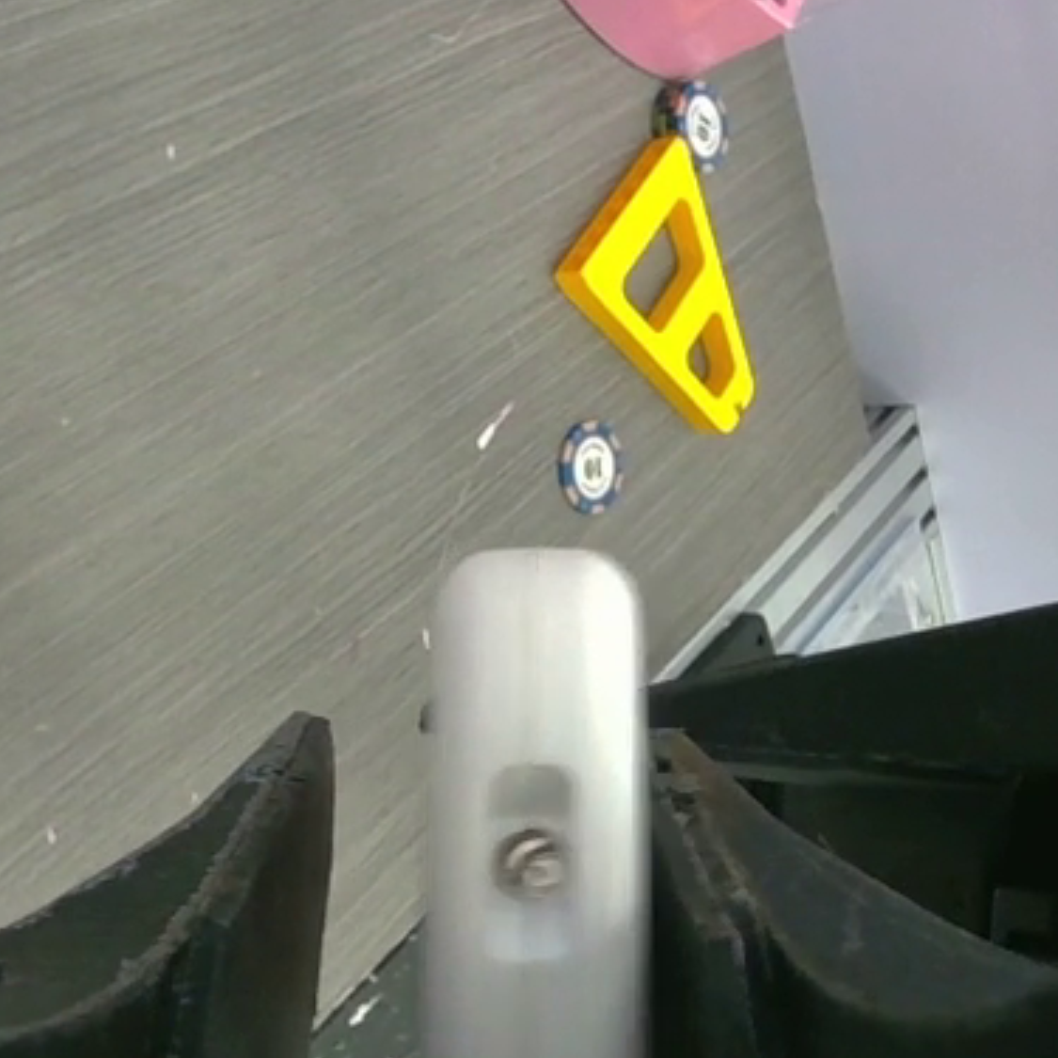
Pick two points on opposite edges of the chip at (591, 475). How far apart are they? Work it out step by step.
Actual size ≈ 3.9 cm
Edges: (591, 421), (591, 512)
Size in pixels = 512 - 421 = 91 px
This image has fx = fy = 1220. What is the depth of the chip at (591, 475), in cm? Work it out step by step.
Distance from the camera = focal length · actual size / size in pixels = 1220 · 3.9 / 91 = 52.3 cm
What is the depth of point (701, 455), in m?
0.597
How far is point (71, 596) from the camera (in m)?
0.364
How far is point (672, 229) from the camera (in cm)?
56.2
